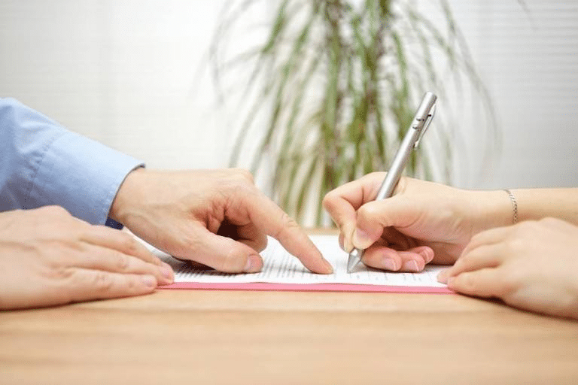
Measured from the camera, the pen clip is 70.3 cm away.
Of pixel (497, 243) and the silver pen, the more remote from the camera is the silver pen.
The shirt cuff @ (81, 177) and the gold bracelet @ (513, 205) are 31.3 cm apart.
The camera sees the gold bracelet at a depth of 70.2 cm.
Relative to the camera, the shirt cuff sits at a depth of 70.8 cm.
Between pixel (509, 252) and pixel (243, 191), the more distant from the lens is pixel (243, 191).
The white paper document @ (298, 273) lies at a distance from the silver pen @ (401, 159) of about 11.6 cm.
The depth of the white paper document is 64.9 cm.
